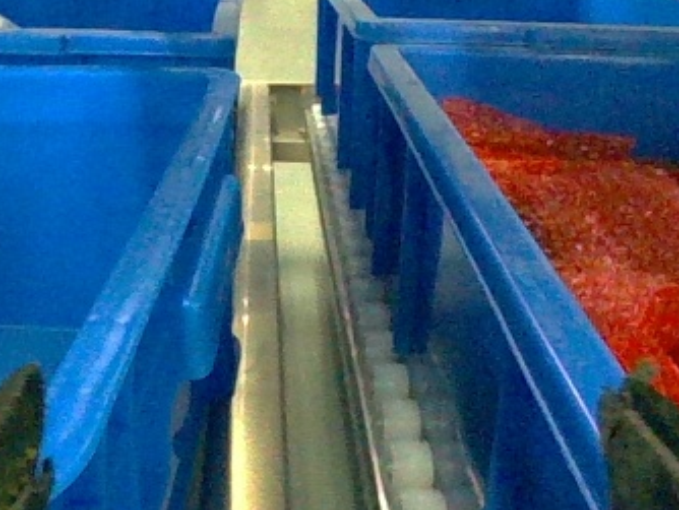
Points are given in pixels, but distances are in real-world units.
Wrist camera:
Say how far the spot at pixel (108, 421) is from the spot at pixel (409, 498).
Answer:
247 millimeters.
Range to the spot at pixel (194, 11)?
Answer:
989 millimeters.
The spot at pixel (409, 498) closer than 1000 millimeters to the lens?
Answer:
Yep.
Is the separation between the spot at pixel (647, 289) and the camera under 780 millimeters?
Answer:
Yep.
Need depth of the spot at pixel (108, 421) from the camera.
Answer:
183 millimeters.
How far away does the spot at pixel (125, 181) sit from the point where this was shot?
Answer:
435 millimeters.
